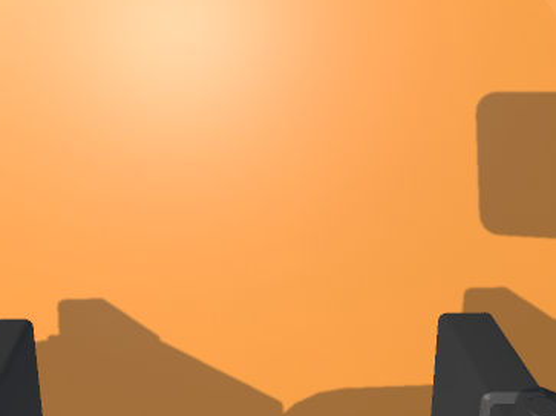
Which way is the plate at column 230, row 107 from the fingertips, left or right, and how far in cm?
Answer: left: 0.1
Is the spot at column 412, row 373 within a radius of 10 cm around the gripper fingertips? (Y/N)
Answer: Y
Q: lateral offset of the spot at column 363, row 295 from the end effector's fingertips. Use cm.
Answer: right: 2.7
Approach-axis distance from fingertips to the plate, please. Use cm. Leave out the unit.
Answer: 2.5
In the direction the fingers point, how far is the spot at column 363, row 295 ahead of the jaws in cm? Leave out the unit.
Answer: 2.5
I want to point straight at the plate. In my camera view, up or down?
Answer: up
